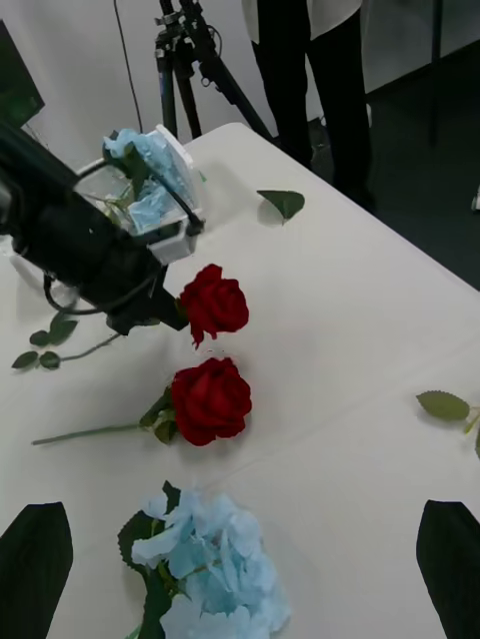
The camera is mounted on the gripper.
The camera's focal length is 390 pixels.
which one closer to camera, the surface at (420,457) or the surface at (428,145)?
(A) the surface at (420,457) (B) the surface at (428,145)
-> A
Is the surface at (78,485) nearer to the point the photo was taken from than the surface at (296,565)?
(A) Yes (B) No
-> B
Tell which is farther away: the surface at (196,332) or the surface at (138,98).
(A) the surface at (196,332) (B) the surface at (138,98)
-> B
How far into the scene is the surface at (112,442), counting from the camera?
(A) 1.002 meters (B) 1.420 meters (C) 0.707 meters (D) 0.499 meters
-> D
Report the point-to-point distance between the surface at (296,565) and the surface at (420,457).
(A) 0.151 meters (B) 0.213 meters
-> A
